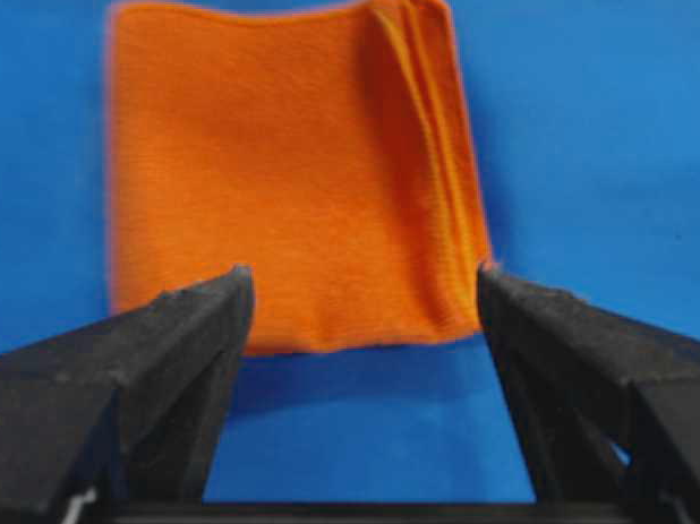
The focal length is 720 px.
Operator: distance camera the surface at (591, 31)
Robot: 30.3 centimetres.
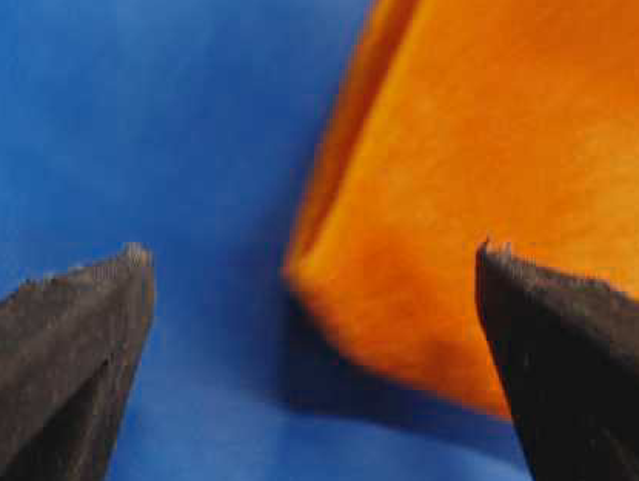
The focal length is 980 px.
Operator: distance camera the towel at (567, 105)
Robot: 20.5 centimetres.
